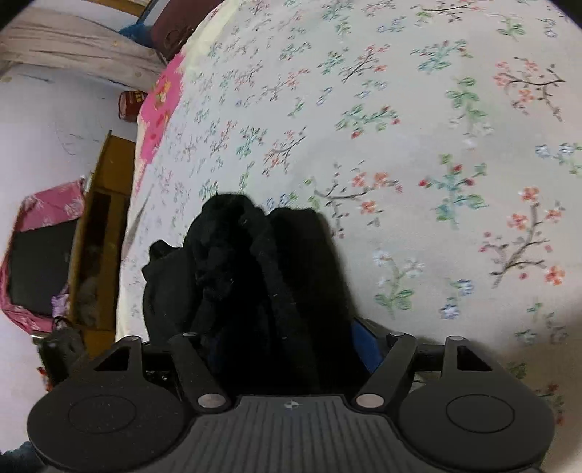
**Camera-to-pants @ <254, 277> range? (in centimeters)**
15.2 cm

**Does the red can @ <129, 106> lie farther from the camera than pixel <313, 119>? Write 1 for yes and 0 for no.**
1

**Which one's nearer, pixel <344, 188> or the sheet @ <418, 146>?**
the sheet @ <418, 146>

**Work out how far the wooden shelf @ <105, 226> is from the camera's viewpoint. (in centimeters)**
95.3 cm

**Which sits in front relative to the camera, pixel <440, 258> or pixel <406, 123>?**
pixel <440, 258>

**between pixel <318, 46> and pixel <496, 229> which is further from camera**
pixel <318, 46>

